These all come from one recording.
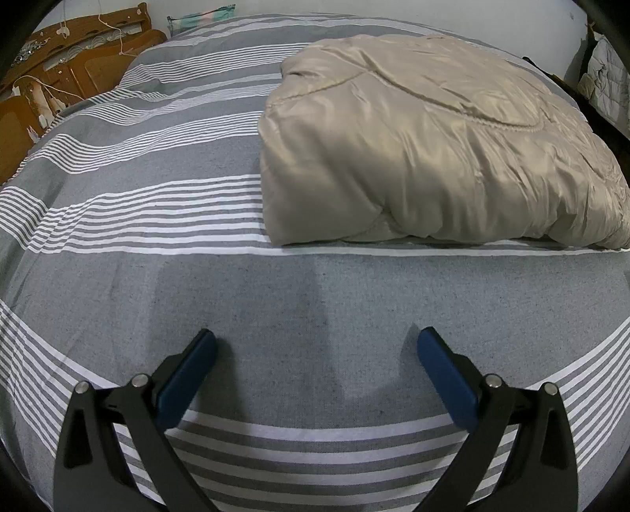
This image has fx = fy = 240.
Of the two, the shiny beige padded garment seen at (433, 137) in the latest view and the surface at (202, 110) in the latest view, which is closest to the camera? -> the shiny beige padded garment seen at (433, 137) in the latest view
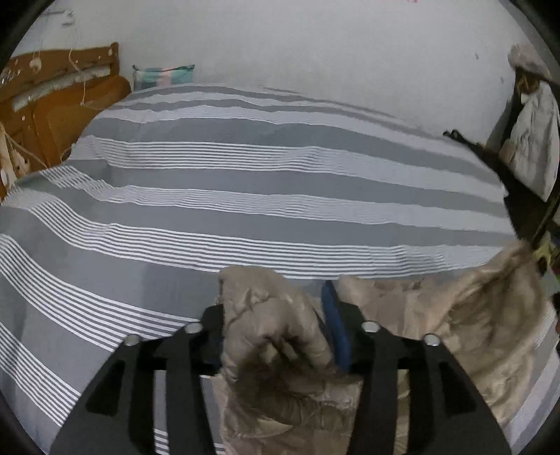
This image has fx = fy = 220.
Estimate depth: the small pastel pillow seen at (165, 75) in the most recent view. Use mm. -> 876 millimeters
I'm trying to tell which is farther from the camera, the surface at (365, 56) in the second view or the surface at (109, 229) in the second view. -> the surface at (365, 56) in the second view
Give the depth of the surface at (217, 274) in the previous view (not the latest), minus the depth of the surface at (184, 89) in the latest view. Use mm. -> -643 millimeters
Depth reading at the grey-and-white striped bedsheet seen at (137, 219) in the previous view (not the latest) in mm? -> 167 millimeters
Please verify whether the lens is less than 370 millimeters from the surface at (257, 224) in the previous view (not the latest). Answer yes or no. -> yes
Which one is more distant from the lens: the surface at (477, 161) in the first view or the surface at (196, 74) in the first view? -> the surface at (196, 74) in the first view
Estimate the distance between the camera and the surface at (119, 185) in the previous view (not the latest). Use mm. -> 215 millimeters
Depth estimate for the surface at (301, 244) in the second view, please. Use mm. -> 435 millimeters
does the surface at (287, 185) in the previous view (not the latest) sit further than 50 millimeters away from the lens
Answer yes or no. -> yes
